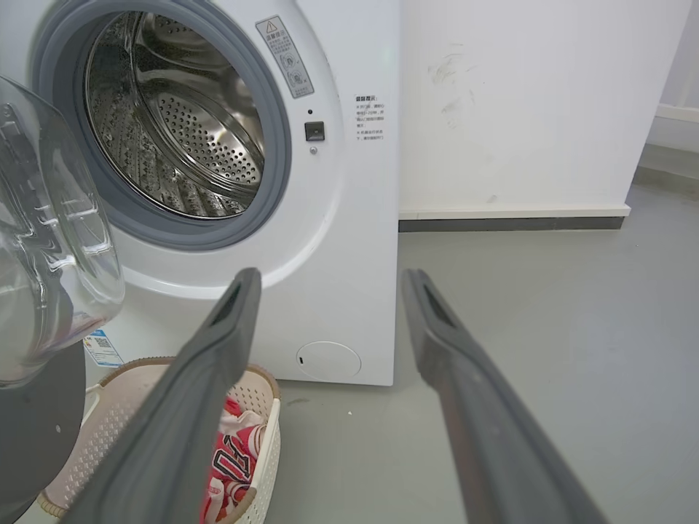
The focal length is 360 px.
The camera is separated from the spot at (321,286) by 53.3 cm.
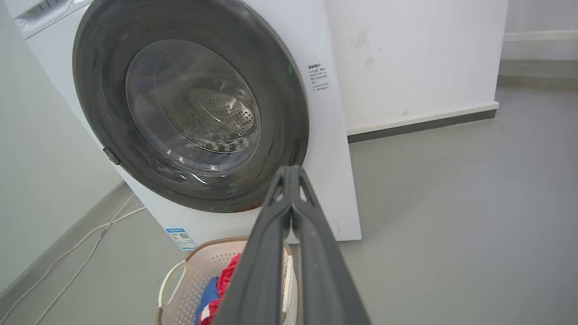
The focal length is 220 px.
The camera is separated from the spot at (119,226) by 109.3 cm.
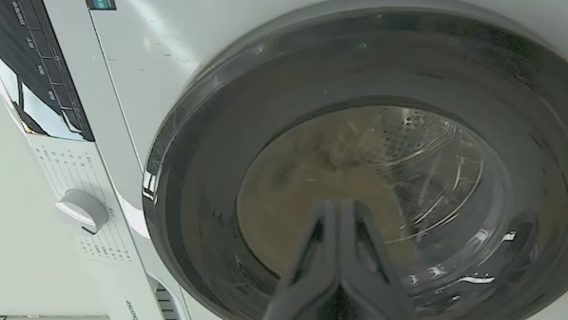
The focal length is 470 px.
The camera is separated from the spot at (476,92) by 38.7 cm.
